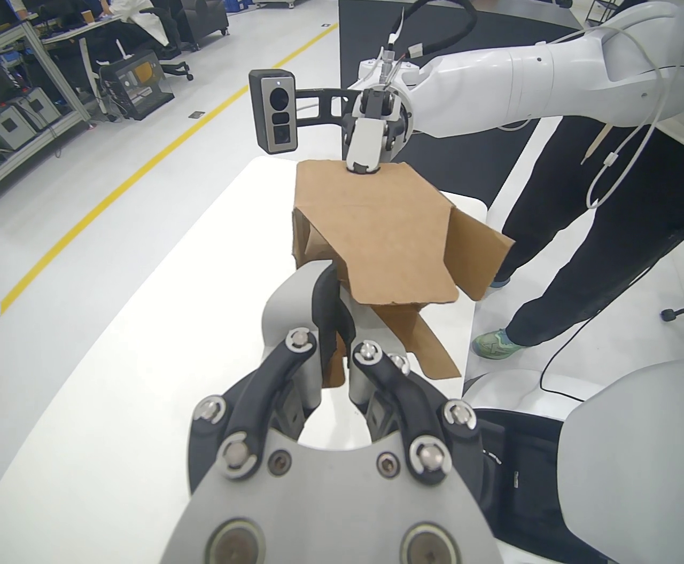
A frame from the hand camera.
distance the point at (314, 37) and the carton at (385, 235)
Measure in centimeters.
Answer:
roughly 458.4 centimetres
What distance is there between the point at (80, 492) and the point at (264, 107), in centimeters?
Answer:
About 54.3 centimetres apart.
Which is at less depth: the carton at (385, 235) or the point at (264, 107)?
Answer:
The carton at (385, 235) sits closer.
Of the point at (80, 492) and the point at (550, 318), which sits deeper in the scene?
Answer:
That would be the point at (550, 318).
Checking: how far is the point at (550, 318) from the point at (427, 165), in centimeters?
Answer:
That's roughly 76.7 centimetres.
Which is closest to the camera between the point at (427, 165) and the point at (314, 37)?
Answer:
Should be the point at (427, 165).
